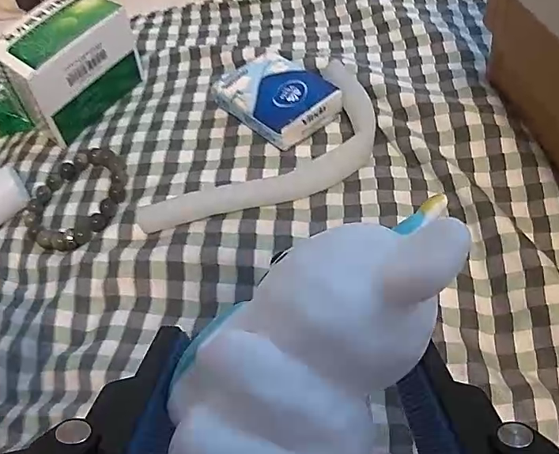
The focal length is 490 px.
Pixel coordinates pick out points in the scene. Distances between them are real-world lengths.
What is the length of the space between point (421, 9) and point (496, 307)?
24.6 cm

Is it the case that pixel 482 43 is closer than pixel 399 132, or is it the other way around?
pixel 399 132

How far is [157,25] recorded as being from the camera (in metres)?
0.410

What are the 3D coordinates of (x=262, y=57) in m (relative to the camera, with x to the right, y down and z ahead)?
(-0.012, -0.117, 0.323)

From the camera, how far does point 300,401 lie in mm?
92

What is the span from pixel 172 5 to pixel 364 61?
0.232m

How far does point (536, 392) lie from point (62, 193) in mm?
303

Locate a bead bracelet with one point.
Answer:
(74,197)

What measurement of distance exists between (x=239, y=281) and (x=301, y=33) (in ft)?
0.723

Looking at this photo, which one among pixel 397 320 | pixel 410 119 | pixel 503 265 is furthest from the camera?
pixel 410 119

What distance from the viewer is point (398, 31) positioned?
33.5cm

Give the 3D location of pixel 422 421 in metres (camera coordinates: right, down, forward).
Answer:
(0.029, 0.041, 0.093)

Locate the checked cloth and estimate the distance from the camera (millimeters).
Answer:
(519, 275), 215 millimeters

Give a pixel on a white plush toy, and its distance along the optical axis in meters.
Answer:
(327, 363), 0.093 meters

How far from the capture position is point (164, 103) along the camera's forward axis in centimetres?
34.4

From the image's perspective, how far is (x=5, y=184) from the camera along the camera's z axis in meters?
0.286

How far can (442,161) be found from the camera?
0.259 meters

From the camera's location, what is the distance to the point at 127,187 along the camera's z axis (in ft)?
0.985

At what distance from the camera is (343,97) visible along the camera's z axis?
0.298 meters

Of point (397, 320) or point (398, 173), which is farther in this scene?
point (398, 173)
